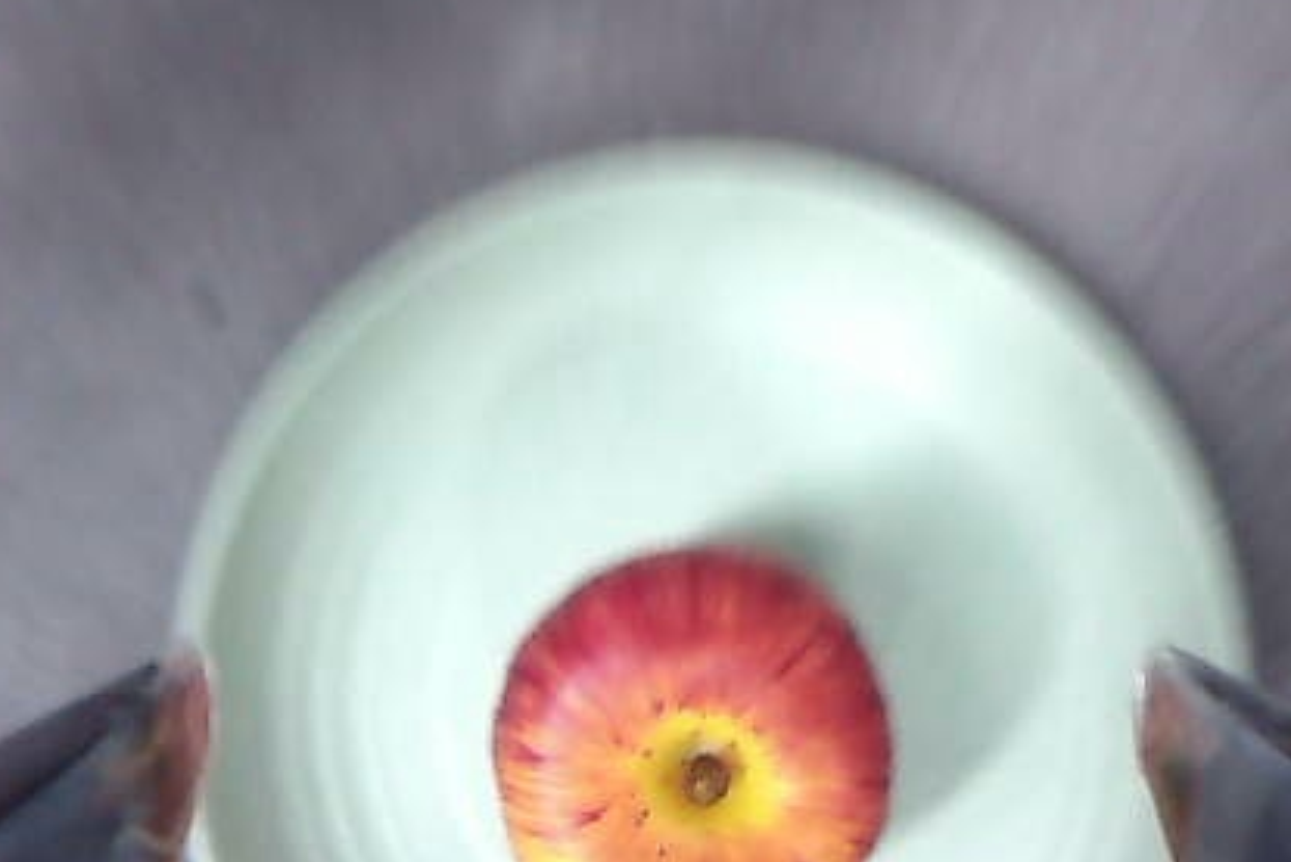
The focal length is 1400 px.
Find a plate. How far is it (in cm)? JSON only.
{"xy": [595, 393], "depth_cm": 28.6}
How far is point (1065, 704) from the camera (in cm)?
27.4
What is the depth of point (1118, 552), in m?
0.268
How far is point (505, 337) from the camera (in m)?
0.282
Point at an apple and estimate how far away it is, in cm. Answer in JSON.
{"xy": [695, 754], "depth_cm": 21.8}
